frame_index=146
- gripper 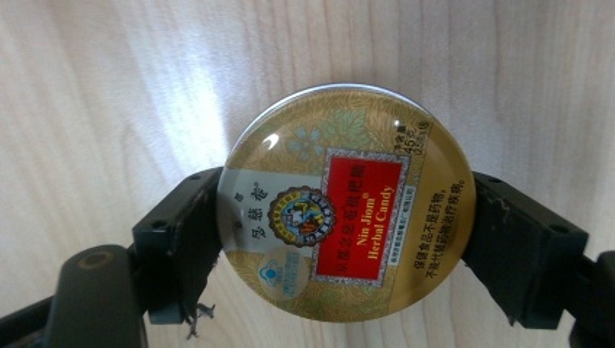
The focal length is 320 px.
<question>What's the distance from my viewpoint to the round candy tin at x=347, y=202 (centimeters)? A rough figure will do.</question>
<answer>8 cm.</answer>
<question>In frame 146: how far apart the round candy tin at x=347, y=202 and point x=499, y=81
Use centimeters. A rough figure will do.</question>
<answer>7 cm.</answer>
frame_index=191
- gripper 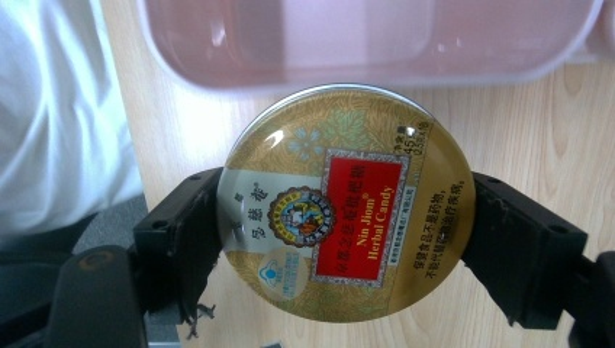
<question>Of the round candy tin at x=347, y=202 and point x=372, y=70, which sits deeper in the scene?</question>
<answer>Point x=372, y=70.</answer>
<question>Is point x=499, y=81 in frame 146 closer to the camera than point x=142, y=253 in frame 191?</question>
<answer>Nope.</answer>
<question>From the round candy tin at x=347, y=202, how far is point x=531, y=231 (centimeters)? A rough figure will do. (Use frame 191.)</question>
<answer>4 cm.</answer>
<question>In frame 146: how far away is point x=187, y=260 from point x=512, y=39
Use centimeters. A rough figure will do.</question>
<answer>11 cm.</answer>
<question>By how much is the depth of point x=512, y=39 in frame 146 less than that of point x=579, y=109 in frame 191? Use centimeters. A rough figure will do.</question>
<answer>15 cm.</answer>
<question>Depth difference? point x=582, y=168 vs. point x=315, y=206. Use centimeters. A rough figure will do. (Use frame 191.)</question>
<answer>18 cm.</answer>
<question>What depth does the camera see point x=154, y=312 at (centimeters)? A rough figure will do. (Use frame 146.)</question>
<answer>7 cm.</answer>
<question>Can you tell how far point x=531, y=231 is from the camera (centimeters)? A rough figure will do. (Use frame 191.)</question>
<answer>7 cm.</answer>
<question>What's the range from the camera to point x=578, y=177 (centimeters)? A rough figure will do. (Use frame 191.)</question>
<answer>27 cm.</answer>
